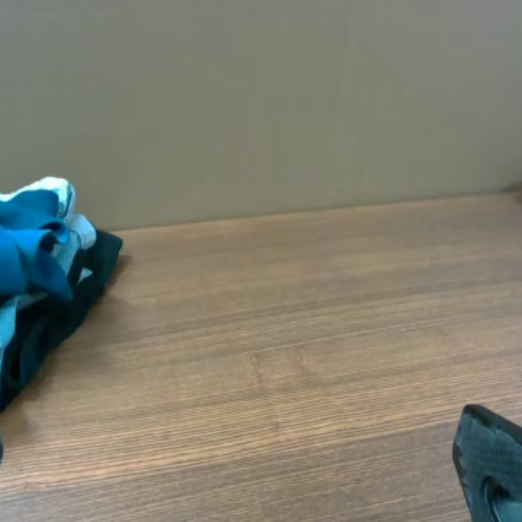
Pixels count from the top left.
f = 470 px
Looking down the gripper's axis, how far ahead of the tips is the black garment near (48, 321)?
264 mm.
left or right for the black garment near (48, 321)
Left.
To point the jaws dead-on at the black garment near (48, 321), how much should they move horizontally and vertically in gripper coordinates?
Left by 155 mm; down by 148 mm.
